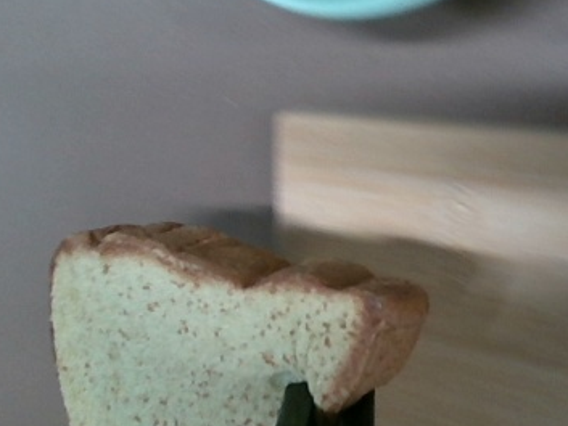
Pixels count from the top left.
Q: Given the spot at (470, 237) and the spot at (69, 42), return the one closer to the camera. Tell me briefly.
A: The spot at (470, 237), I think.
Q: Is the bread at (184, 349) in excess of 9.8 centimeters from the lens? Yes or no?
A: yes
Q: what is distance between the bread at (184, 349) and the spot at (348, 198)
Report lengths in centimeters. Tell me briefly.
A: About 7.4 centimeters, straight-line.
Q: Which one's nearer, the spot at (293, 296) or the spot at (501, 163)? Answer in a sentence.
A: The spot at (293, 296) is closer to the camera.
Q: Say whether the spot at (74, 296) is located less than 8 centimeters from the camera that shot this. Yes or no?
A: no
Q: How much further from the lens than the spot at (559, 169) is the spot at (348, 198) in centimeters? Answer in a sentence.
A: It's 4.4 centimeters farther away.
Q: From the spot at (501, 163), how far is the spot at (470, 237) in centimeters? Tell me briefly.
A: Just about 2.6 centimeters.
Q: how far the spot at (74, 296) from the spot at (559, 169)
Report lengths in centimeters. Tell me briefly.
A: ~15.5 centimeters
